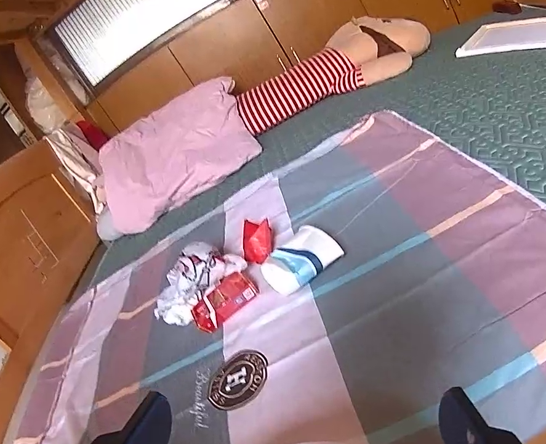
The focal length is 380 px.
Operator: Depth check: which is nearer the camera, the plaid sheet at (436, 275) or the striped plush toy at (313, 82)?
Robot: The plaid sheet.
Operator: Depth check: which is nearer the camera, the surface at (326, 55) or the red packet at (228, 298)?
Robot: The red packet at (228, 298).
Operator: Depth check: which is nearer the camera, the red wrapper at (256, 238) or the white-blue pack at (304, 259)?
Robot: The white-blue pack.
Operator: Depth check: which is nearer the camera, the pink pillow at (178, 150) or the surface at (188, 82)?
Robot: The pink pillow at (178, 150).
Operator: Depth check: which is nearer the camera, the surface at (303, 416) or the surface at (124, 27)?
Robot: The surface at (303, 416).
